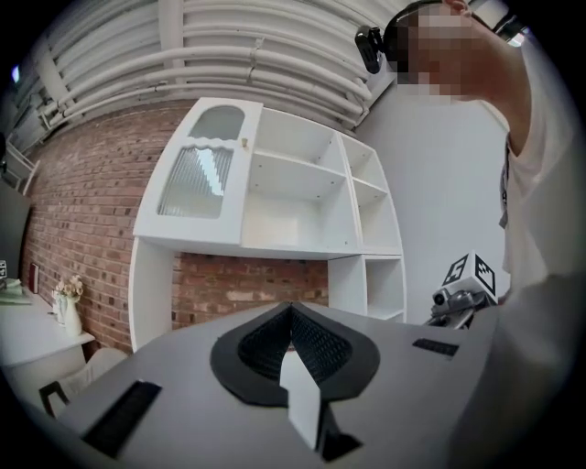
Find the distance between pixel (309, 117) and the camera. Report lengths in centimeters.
111.1 cm
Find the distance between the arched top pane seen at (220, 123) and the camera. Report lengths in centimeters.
40.0 cm
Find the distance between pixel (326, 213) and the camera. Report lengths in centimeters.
66.8 cm
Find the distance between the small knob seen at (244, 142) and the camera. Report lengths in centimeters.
37.7 cm
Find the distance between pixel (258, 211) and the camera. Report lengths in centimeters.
62.9 cm
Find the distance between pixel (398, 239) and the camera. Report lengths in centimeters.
56.9 cm
